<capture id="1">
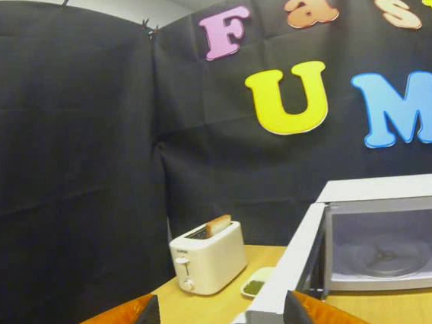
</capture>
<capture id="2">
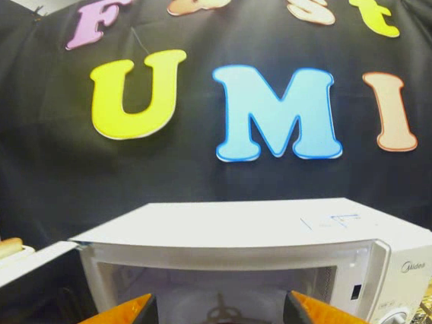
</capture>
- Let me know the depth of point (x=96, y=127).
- 67.7 centimetres
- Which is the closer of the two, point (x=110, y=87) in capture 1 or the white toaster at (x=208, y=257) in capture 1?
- the white toaster at (x=208, y=257) in capture 1
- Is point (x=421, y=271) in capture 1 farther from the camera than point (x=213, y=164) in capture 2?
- no
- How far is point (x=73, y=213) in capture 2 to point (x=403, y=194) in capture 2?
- 97.3 centimetres
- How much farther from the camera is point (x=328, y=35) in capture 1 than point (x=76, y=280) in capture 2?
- 58.4 centimetres
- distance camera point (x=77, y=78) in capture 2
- 70.4 centimetres
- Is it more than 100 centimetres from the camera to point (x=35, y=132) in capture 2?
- no
